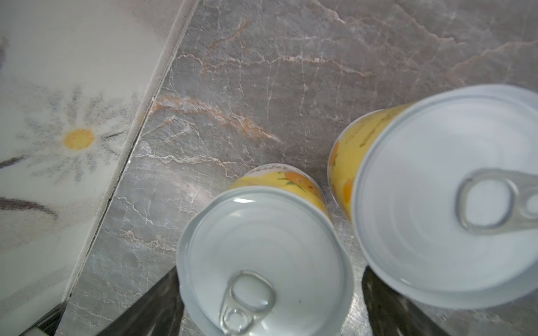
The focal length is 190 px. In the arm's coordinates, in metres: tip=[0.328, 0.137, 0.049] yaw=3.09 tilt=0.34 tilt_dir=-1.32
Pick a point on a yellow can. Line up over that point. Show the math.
Yellow can: pixel (262, 261)
Going straight down, the gripper lands at: (273, 274)
Error right in the image ≈ -0.003 m
Error up in the image ≈ 0.015 m
Image right, in the arm's axes = (cos(yaw), sin(yaw)) = (cos(3.09), sin(3.09)) = (-0.999, 0.052)
Image up, in the arm's axes = (-sin(yaw), cos(yaw)) = (-0.052, -0.999)
Move = error right × image right + error up × image up = -0.003 × (-0.999, 0.052) + 0.015 × (-0.052, -0.999) = (0.002, -0.015) m
Goal = tip + move = (0.328, 0.137) + (0.002, -0.015) = (0.330, 0.122) m
Length of the move = √(0.002² + (-0.015)²) = 0.015 m
Lined up to begin with (within 0.02 m)? 0.015 < 0.02, so yes
